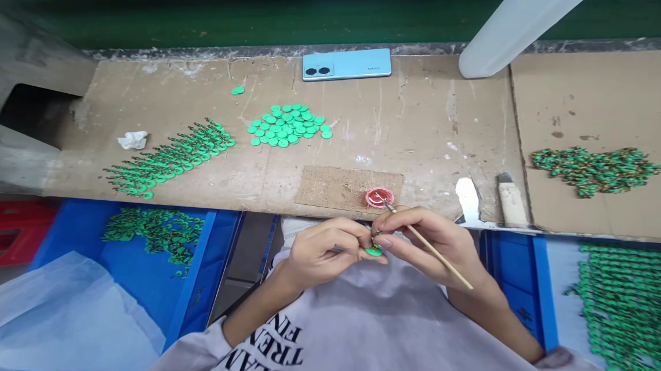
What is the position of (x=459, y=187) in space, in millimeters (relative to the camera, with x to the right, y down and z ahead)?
(201, 4, 297)

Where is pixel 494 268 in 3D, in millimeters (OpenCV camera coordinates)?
(403, 272, 483)

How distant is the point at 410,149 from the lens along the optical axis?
0.31 metres

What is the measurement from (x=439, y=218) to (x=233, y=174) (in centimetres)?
31.1

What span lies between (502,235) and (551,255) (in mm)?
95

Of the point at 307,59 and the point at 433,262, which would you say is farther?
the point at 307,59

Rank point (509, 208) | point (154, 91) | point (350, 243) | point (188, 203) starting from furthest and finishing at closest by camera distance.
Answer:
point (154, 91) → point (188, 203) → point (509, 208) → point (350, 243)

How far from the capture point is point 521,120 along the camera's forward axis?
0.31m

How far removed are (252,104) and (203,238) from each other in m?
0.39

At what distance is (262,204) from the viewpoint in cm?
30.5

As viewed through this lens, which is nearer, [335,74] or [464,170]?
[464,170]

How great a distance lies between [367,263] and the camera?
1.148ft

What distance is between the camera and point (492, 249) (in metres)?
0.49

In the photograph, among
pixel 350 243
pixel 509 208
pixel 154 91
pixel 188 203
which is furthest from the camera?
pixel 154 91

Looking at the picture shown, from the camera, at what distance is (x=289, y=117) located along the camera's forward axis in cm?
32.2

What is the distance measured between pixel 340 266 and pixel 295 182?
17.7cm

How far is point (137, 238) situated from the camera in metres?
0.52

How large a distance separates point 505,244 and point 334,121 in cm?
55.4

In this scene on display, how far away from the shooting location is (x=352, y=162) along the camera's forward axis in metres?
0.31

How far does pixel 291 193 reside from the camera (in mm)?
305

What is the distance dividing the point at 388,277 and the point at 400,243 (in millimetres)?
216

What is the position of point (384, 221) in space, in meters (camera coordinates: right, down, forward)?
(0.051, 0.046, 0.183)

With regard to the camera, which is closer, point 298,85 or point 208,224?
point 298,85
